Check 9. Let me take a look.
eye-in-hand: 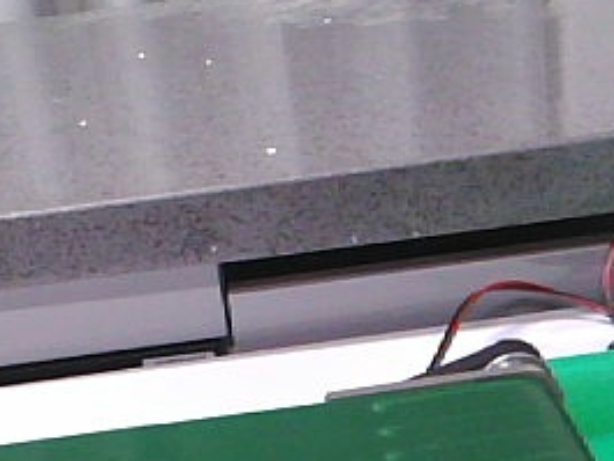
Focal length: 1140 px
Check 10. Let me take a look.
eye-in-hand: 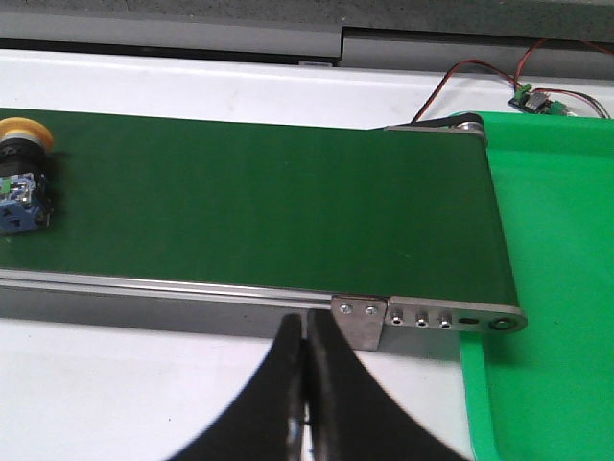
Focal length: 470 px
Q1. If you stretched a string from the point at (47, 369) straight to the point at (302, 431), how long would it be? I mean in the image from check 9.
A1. approx 25.7 centimetres

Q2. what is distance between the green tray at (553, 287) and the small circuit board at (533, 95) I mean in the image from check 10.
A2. About 23.1 centimetres.

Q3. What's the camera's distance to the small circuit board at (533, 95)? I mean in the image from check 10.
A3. Maybe 49.4 centimetres.

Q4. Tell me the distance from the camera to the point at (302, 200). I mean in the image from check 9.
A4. Estimated at 55.0 centimetres.

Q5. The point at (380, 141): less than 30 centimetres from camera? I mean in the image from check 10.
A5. No

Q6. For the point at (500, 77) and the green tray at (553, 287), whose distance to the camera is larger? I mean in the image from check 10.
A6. That would be the point at (500, 77).

